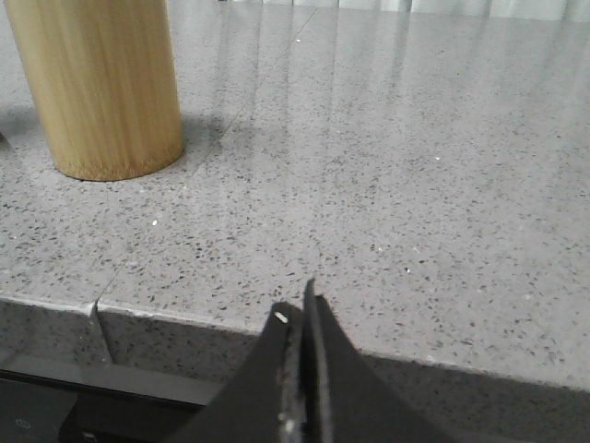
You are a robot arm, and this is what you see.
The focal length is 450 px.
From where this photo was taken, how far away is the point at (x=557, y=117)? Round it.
36 cm
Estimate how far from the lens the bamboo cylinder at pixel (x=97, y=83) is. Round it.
24 cm
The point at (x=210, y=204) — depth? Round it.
25 cm
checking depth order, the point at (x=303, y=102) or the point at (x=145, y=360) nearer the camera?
The point at (x=145, y=360)
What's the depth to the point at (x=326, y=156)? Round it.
30 cm
